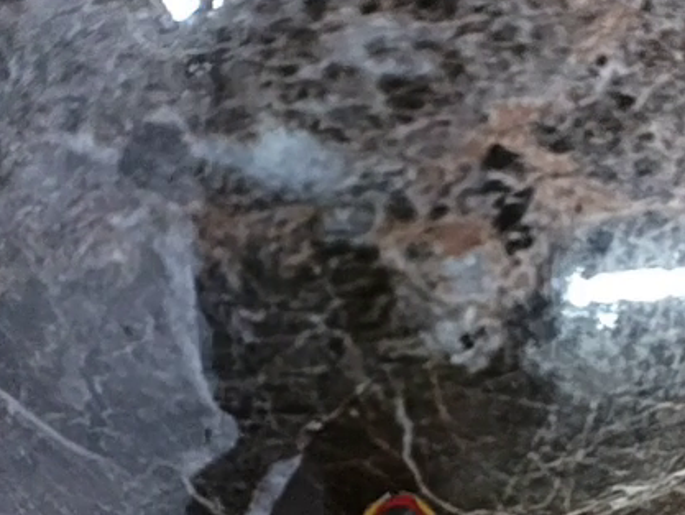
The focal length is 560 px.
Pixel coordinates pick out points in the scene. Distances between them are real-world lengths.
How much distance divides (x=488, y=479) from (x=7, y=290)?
0.069 meters

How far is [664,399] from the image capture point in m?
0.065

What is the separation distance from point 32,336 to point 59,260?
0.013 m

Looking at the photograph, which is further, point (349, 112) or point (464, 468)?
point (464, 468)

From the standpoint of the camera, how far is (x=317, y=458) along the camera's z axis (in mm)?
71

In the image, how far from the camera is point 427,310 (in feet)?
0.198

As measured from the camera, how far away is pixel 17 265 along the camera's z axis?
0.199 ft

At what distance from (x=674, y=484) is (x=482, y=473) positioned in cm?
3.3

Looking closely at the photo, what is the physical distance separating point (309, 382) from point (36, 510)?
0.201 feet

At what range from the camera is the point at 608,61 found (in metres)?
0.047

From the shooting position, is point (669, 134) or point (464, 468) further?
point (464, 468)

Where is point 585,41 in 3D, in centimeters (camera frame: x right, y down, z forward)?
(2.2, -2.0, 4.7)

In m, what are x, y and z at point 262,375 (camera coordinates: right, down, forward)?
(-0.010, 0.014, 0.066)

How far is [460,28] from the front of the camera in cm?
4.7

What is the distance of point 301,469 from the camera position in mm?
73

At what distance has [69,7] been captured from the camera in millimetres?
47

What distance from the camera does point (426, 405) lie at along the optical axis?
6.6cm

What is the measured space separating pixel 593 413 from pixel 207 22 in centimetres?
6.4

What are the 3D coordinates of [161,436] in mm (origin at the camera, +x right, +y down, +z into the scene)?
(-25, 24, 72)

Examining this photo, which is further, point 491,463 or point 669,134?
point 491,463

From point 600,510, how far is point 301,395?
51mm
